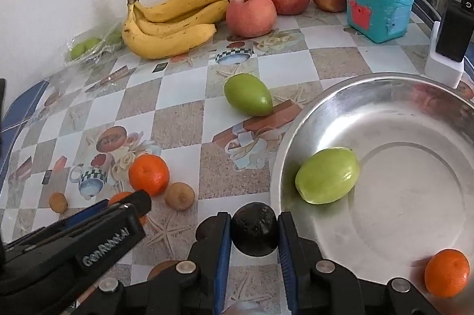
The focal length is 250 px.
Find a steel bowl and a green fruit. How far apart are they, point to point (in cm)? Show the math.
Steel bowl: at (440, 179), depth ≈ 18.3 cm
Green fruit: at (331, 172), depth ≈ 17.4 cm
Offset across the image ≈ 11.7 cm
Depth offset = 18.3 - 17.4 = 0.9 cm
Straight-line distance = √(offset across the image² + depth offset²) = √(11.7² + 0.9²) = 11.7 cm
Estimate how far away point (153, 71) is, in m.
0.34
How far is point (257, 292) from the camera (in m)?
0.17
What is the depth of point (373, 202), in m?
0.19
